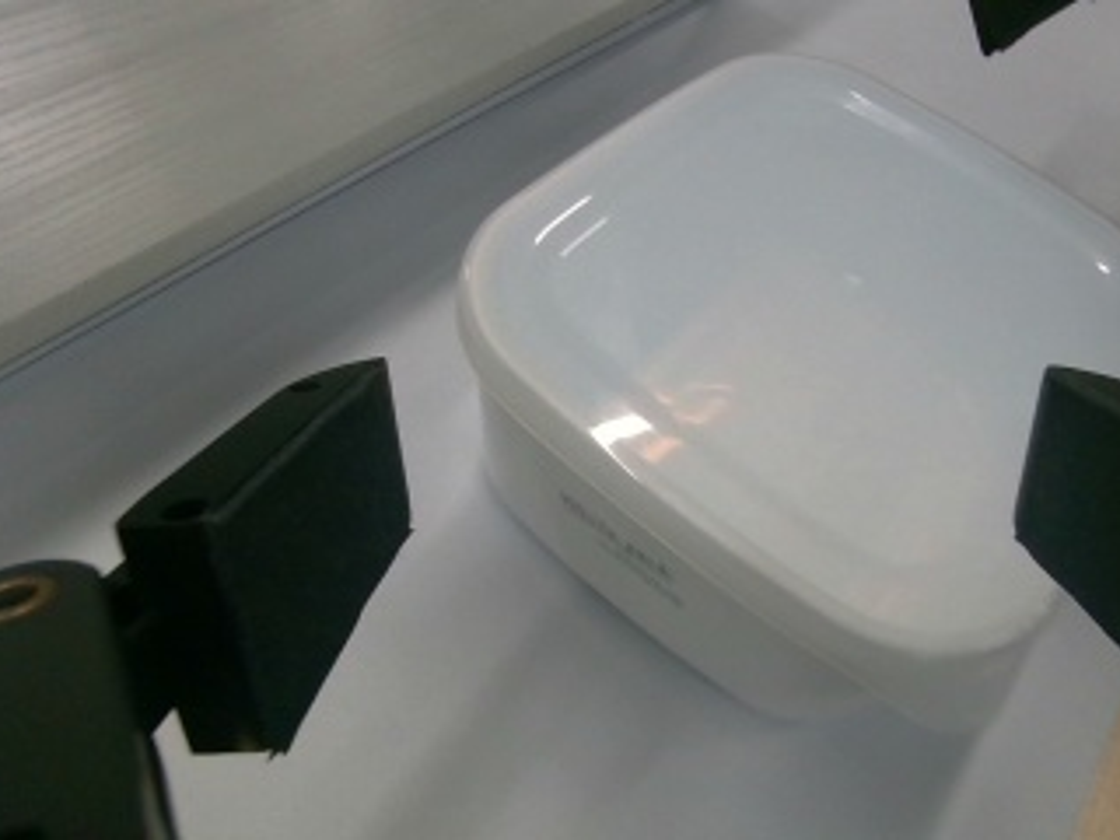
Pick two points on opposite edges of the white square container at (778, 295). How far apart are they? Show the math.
True size ~ 12.8 cm
Opposite edges: (644, 629), (941, 121)
Apparent size = sqrt((941 - 644)**2 + (629 - 121)**2) = 588 px
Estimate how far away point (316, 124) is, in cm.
20.9
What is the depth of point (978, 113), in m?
0.300
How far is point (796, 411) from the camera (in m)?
0.125
